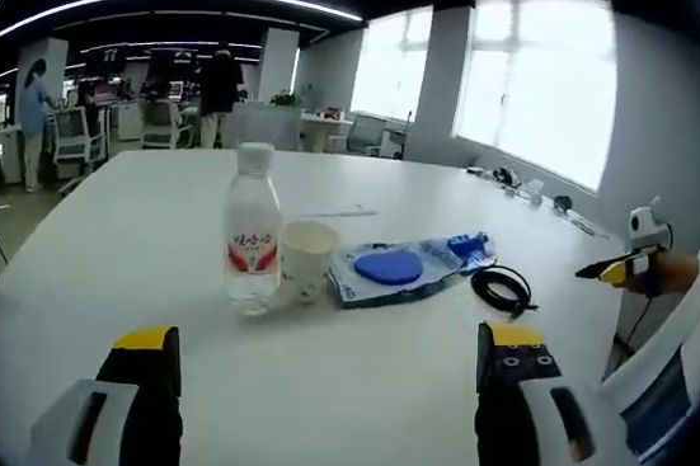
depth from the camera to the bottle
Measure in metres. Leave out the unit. 0.223
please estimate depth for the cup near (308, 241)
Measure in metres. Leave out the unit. 0.292
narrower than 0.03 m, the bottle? no
